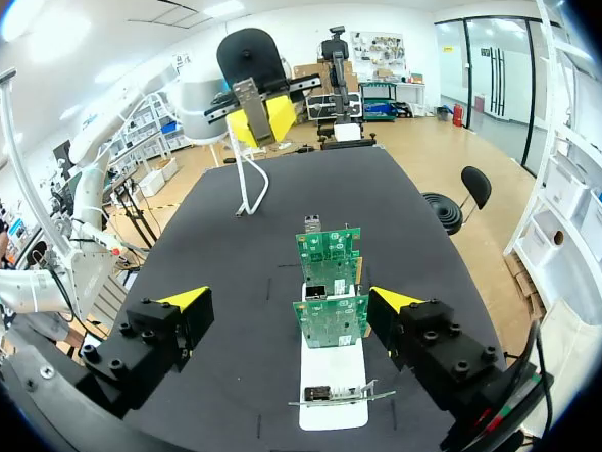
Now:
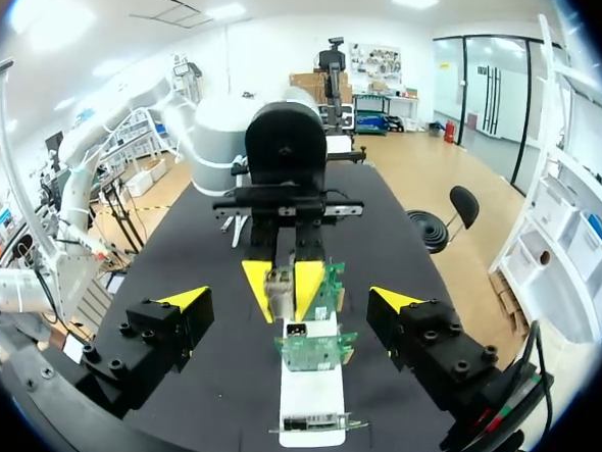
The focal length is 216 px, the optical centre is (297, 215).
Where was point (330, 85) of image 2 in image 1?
[334, 74]
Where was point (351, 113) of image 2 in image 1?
[358, 101]
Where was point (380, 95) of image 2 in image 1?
[385, 82]
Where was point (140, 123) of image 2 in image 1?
[147, 125]
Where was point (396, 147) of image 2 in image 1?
[405, 133]
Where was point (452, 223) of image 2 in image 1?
[465, 205]
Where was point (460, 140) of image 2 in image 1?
[469, 123]
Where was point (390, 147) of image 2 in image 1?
[399, 133]
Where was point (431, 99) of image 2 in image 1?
[437, 83]
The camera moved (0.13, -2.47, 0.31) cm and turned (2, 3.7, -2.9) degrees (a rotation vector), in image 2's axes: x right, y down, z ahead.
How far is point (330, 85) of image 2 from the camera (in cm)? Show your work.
In image 1: (334, 74)
Lens distortion: too large to triangulate
Depth ≈ 193.5 cm
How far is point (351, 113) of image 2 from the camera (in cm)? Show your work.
In image 1: (358, 101)
Lens distortion: too large to triangulate
Depth ≈ 286.3 cm
